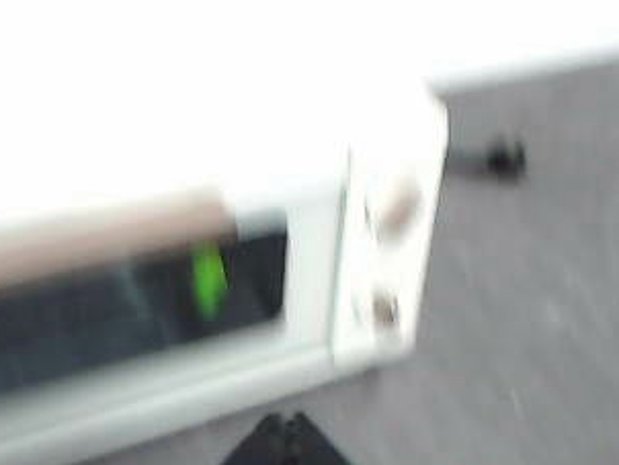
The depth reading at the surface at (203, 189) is 49.0cm.
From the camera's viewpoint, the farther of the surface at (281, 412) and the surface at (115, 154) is the surface at (281, 412).
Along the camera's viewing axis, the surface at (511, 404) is 64.4cm out.
